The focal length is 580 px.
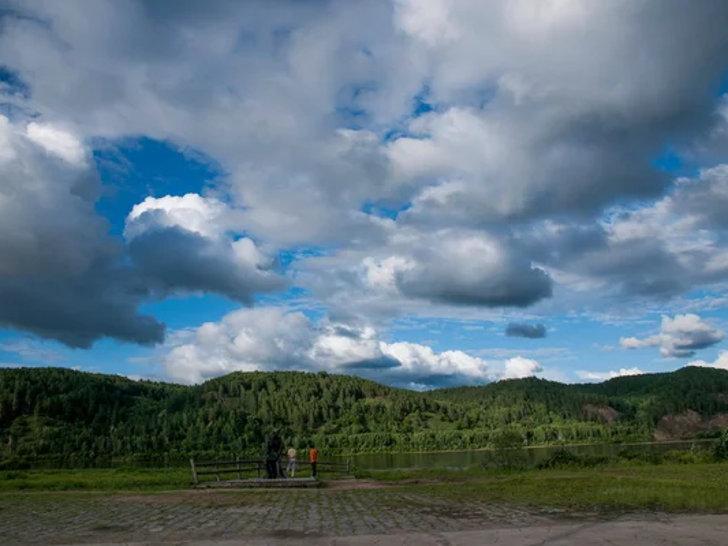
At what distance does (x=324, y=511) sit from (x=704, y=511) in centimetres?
1138

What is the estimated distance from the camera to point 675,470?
34.8 metres

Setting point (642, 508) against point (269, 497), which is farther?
point (269, 497)

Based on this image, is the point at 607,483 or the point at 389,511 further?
the point at 607,483

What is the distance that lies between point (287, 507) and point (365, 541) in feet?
31.2

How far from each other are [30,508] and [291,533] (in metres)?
14.7

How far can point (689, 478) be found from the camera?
27.8 m

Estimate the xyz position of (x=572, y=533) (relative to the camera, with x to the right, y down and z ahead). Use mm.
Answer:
(4620, 5761, 12815)

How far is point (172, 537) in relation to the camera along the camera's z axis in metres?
13.9

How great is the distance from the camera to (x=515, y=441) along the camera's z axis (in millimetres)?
46541

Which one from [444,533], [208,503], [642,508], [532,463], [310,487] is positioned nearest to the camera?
[444,533]

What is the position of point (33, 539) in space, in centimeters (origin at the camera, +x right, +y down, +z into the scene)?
(-804, 651, 1423)

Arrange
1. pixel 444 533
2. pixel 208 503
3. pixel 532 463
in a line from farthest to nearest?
pixel 532 463
pixel 208 503
pixel 444 533

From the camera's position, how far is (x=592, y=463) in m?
44.0

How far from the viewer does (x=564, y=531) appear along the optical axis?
1297 centimetres

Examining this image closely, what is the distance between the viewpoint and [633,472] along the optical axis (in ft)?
112

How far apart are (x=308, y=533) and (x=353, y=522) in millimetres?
2314

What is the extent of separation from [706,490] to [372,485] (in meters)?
18.8

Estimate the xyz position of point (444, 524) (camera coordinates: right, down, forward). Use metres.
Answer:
(2.06, 6.45, 14.84)

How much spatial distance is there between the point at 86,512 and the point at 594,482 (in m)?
20.6

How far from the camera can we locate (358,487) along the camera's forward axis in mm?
32211

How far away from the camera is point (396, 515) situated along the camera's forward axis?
1730 centimetres
